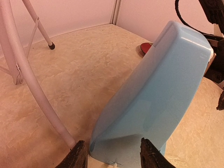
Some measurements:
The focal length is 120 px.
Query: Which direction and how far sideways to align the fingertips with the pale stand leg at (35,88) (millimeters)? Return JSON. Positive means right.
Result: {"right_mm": -84}
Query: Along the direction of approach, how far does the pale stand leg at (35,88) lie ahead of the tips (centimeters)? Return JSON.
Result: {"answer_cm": 4.0}
